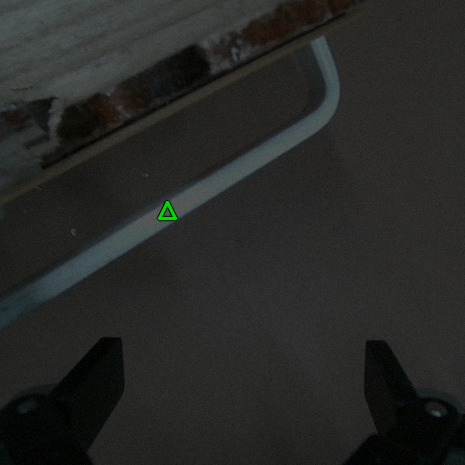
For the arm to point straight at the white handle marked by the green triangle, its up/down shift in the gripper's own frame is 6.6 cm up.
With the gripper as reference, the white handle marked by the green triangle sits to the left.
